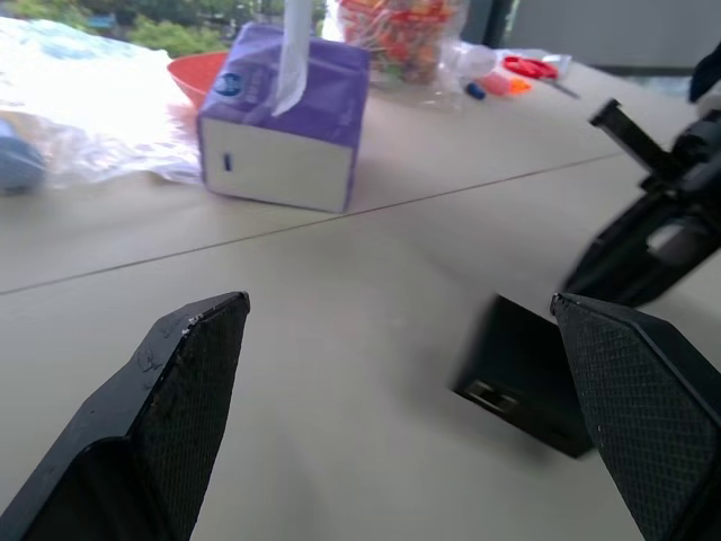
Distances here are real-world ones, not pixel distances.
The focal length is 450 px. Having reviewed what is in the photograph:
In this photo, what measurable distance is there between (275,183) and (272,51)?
0.095m

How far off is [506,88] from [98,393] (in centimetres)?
60.6

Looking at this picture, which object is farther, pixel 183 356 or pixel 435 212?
pixel 435 212

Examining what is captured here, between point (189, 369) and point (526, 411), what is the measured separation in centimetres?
13.5

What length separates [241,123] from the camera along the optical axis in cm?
25.6

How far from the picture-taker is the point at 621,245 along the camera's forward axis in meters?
0.210

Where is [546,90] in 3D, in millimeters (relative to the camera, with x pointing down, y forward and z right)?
(-254, 613, 260)

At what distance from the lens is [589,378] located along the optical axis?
0.285ft

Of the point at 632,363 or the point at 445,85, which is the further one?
the point at 445,85

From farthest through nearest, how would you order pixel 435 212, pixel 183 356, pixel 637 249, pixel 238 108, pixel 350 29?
pixel 350 29 > pixel 435 212 > pixel 238 108 > pixel 637 249 > pixel 183 356

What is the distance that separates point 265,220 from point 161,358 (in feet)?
0.717

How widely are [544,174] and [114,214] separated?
0.341 m

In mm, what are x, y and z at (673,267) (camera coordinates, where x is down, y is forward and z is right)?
(-2, 202, 144)

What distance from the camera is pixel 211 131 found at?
26.0 centimetres

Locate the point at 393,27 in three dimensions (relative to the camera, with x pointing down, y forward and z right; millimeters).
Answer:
(-259, 464, 35)

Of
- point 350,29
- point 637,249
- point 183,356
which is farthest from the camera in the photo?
point 350,29

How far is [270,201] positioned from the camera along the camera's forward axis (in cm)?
28.9

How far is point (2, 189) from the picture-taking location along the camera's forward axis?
0.264m

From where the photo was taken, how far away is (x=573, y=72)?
725 millimetres

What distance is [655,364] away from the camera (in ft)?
0.221

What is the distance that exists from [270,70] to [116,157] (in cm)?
12.4

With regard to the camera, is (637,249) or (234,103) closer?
(637,249)

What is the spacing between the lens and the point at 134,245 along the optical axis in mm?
245
